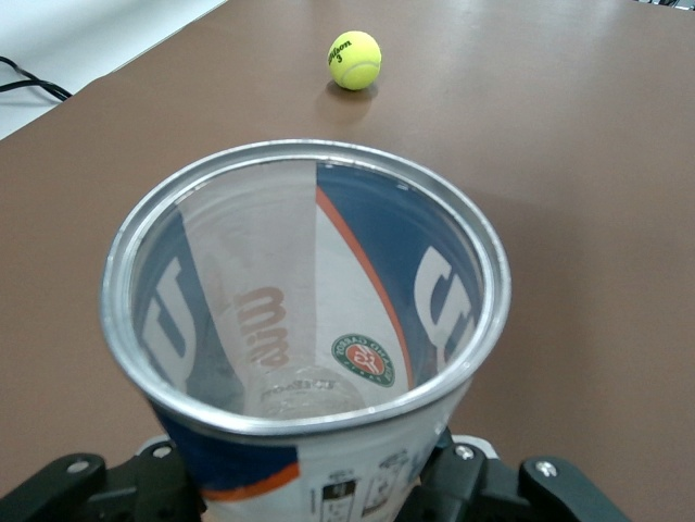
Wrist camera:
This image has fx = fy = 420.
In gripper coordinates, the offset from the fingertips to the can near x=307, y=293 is 0.2 inches to the left, 2.2 inches up and 0.7 inches back.
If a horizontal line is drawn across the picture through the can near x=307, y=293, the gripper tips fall below it.
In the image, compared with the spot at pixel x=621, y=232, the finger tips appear lower.
